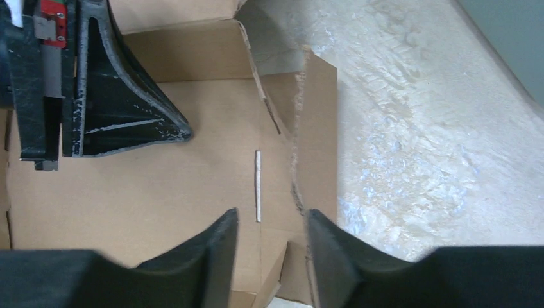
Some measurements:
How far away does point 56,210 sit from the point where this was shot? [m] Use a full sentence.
The range from the camera to point 56,210 is 0.265 metres.
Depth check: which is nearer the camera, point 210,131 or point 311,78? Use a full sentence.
Of point 210,131 and point 311,78, the lower depth value goes to point 311,78.
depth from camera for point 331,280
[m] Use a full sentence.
Seen from the camera, point 331,280 lies at a depth of 0.093 metres.
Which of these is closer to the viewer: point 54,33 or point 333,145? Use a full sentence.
Of point 54,33 and point 333,145, the one in front from the camera's view is point 54,33.
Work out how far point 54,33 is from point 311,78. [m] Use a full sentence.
In the real scene, point 54,33 and point 311,78 are separated by 0.135 metres, point to point.
